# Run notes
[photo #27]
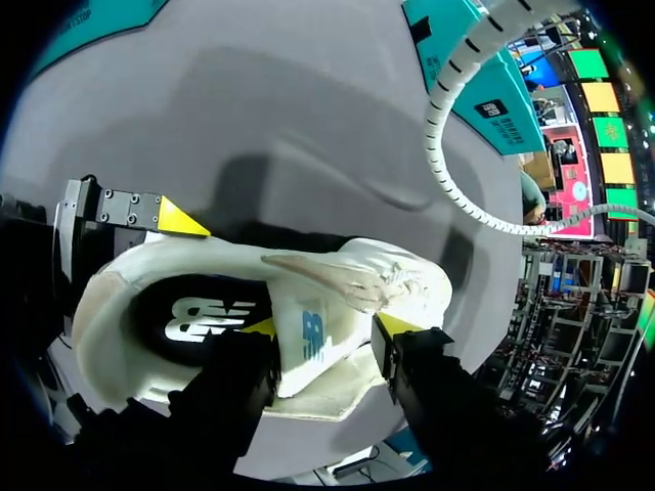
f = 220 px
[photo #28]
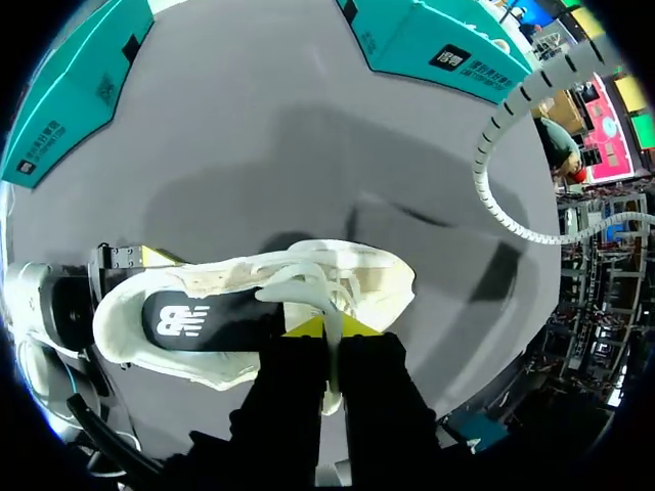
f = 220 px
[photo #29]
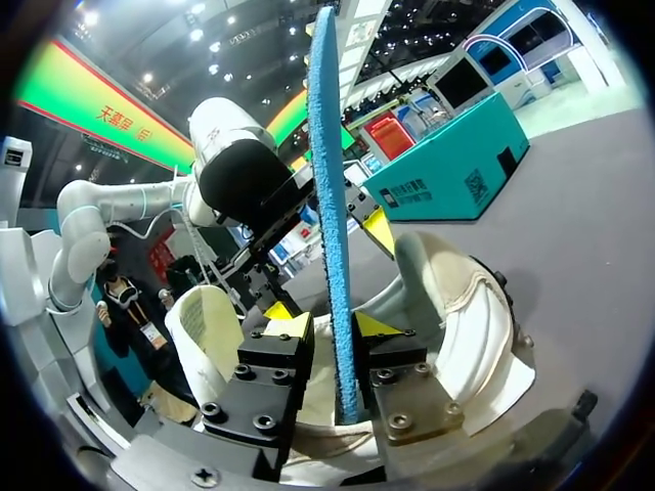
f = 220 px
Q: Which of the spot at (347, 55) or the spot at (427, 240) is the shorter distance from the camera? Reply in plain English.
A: That would be the spot at (427, 240).
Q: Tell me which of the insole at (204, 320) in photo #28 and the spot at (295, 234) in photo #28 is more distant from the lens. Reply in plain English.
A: The farther one is the spot at (295, 234) in photo #28.
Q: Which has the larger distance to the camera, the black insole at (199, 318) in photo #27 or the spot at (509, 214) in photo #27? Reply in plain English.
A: The spot at (509, 214) in photo #27, by depth.
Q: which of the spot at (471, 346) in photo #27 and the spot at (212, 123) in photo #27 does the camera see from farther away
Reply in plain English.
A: Looks like the spot at (471, 346) in photo #27.
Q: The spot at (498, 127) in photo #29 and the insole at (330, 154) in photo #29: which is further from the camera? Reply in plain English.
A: I'd go with the spot at (498, 127) in photo #29.
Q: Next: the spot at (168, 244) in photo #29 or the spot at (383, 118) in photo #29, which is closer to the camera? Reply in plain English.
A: I'd say the spot at (168, 244) in photo #29.
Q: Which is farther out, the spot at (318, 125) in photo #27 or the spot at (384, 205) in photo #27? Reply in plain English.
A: It's the spot at (384, 205) in photo #27.
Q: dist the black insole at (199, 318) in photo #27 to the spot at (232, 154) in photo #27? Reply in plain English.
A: Somewhere around 122 millimeters.
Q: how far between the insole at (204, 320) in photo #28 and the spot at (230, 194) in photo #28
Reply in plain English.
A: I get 128 millimeters.
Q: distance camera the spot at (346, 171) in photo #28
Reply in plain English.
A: About 233 millimeters from the camera.
